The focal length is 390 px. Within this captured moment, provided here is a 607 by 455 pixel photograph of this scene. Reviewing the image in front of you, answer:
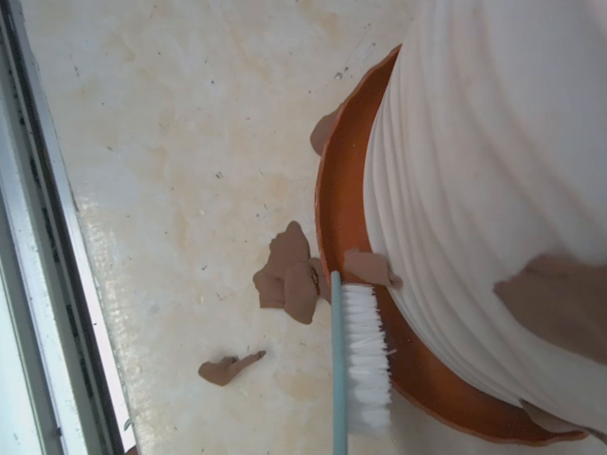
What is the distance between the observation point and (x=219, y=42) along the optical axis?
0.775 ft

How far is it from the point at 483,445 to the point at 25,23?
13.02 inches

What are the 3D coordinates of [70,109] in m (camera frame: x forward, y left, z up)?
(0.224, 0.125, 0.059)

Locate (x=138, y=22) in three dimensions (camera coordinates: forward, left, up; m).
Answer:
(0.237, 0.093, 0.109)

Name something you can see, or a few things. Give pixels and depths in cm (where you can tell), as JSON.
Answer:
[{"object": "rust-brown saucer", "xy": [339, 200], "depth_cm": 20.6}, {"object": "white-bristled brush", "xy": [364, 355]}]

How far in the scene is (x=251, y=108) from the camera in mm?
228

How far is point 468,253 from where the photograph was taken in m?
0.091

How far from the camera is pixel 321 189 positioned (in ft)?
0.646

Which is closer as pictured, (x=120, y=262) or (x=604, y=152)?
(x=604, y=152)

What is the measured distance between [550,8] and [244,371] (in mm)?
184

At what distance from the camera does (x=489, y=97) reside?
0.070 metres

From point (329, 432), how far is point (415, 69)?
16.4 cm

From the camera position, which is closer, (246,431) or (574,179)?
(574,179)

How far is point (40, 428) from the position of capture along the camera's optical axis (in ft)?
0.614

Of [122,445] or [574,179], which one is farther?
[122,445]

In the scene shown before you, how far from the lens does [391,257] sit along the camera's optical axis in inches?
5.98

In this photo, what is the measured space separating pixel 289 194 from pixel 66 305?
125 millimetres

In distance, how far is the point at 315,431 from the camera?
7.51 inches
